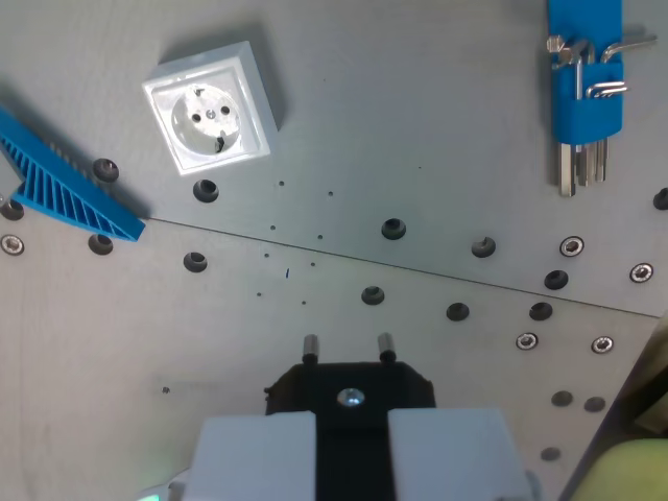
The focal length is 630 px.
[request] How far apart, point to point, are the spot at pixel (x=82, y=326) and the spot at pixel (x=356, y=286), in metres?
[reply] About 0.223 metres apart.
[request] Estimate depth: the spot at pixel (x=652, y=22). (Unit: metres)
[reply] It's about 0.403 metres away.
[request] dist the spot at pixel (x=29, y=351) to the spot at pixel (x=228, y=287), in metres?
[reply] Around 0.178 metres, point to point.
